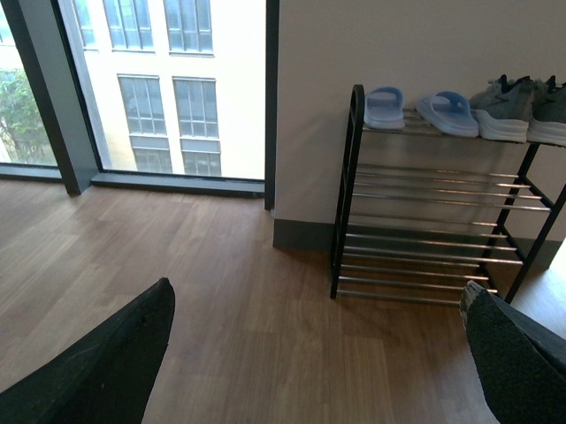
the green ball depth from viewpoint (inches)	Not in view.
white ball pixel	Not in this picture.
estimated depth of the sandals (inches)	29.5
